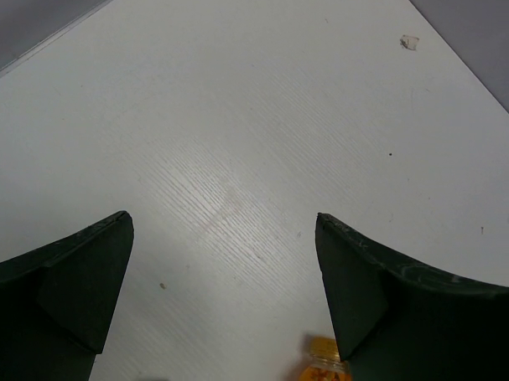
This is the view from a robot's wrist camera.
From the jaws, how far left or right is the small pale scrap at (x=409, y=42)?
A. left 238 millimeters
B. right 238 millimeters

B.

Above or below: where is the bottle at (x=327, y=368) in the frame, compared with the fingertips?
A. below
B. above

A.

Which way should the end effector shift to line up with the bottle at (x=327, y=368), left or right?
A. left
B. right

B.

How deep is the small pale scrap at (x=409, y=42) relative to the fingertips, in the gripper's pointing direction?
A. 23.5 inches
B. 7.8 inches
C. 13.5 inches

C.

